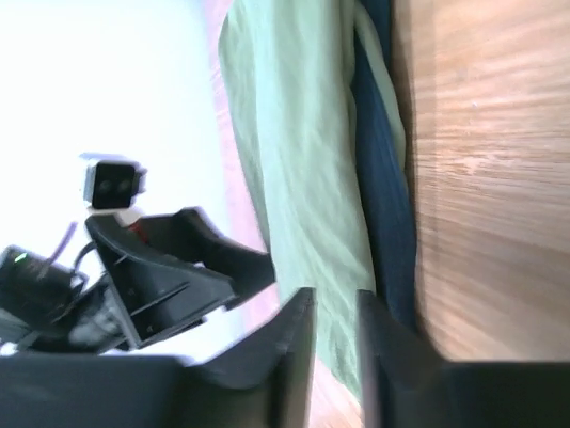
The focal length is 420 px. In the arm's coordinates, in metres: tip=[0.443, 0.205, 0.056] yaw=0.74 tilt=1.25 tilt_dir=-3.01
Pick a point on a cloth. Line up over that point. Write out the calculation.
Cloth: pixel (286, 44)
Where the gripper would land: (433, 281)
Gap right in the picture ~ -0.061 m
Gap up in the picture ~ 0.091 m
Picture right, in the arm's axes = (cos(yaw), sin(yaw)) = (cos(0.74), sin(0.74)) = (0.738, 0.674)
Picture up, in the arm's axes = (-sin(yaw), cos(yaw)) = (-0.674, 0.738)
Move = gap right * picture right + gap up * picture up = -0.061 * (0.738, 0.674) + 0.091 * (-0.674, 0.738) = (-0.106, 0.026) m
New position = tip + move = (0.443, 0.205) + (-0.106, 0.026) = (0.337, 0.231) m
Distance to move = sqrt((-0.106)**2 + 0.026**2) = 0.109 m
Already lined up (within 0.02 m)? 0.109 >= 0.02, so no
